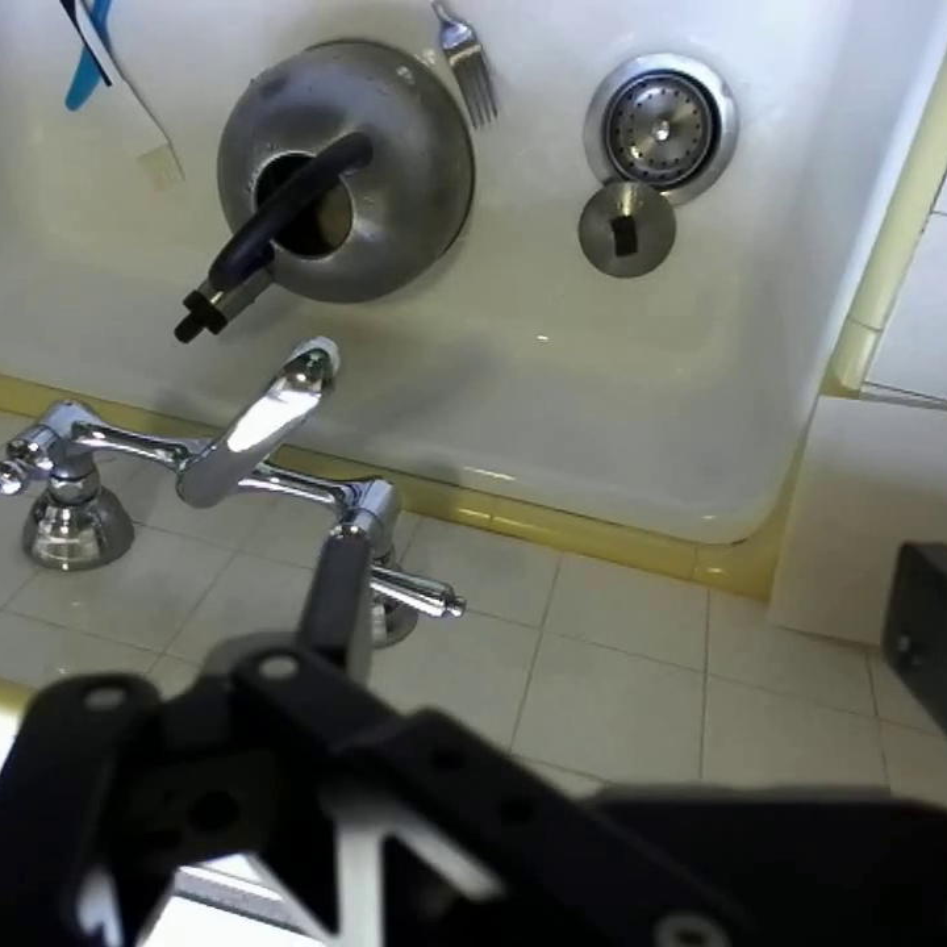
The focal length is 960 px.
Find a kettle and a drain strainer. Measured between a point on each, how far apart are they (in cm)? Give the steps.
Kettle: pixel (347, 146), depth ≈ 67.3 cm
Drain strainer: pixel (663, 107), depth ≈ 71.1 cm
Offset across the image ≈ 23.2 cm
Depth offset = 71.1 − 67.3 = 3.8 cm
Straight-line distance = √(offset across the image² + depth offset²) = √(23.2² + 3.8²) = 23.5 cm
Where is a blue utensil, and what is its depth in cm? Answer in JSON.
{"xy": [90, 76], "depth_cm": 80.2}
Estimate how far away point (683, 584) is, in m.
0.708
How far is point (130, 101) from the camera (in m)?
0.803
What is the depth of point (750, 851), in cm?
8.8
